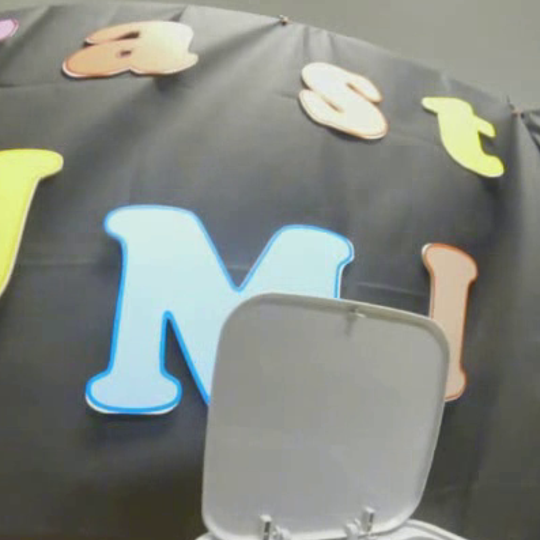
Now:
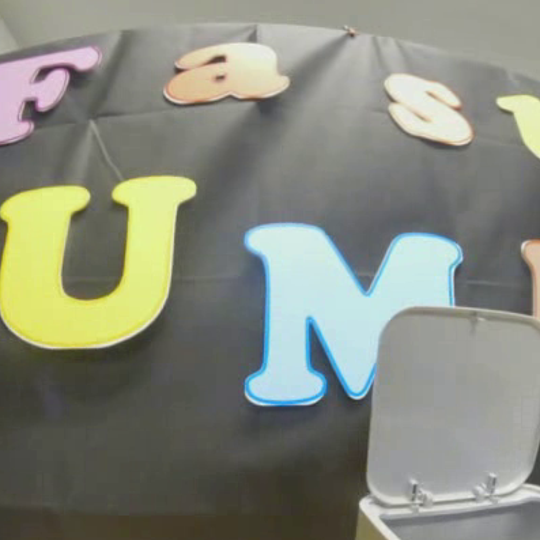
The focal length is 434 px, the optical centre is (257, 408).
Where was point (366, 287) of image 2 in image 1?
[238, 282]
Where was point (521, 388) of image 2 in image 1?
[409, 401]
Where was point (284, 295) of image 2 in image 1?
[141, 286]
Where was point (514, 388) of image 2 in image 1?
[400, 401]
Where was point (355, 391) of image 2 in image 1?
[208, 399]
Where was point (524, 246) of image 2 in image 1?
[425, 250]
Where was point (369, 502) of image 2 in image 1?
out of view
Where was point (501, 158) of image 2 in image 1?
[414, 156]
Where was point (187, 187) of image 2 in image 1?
[52, 161]
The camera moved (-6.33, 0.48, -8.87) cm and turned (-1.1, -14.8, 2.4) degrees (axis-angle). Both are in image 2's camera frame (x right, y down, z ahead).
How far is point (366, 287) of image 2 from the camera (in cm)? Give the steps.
In image 1: (238, 282)
Lens distortion: too large to triangulate
Estimated depth ≈ 69.2 cm
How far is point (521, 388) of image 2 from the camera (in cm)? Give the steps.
In image 1: (409, 401)
Lens distortion: too large to triangulate
Estimated depth ≈ 41.8 cm
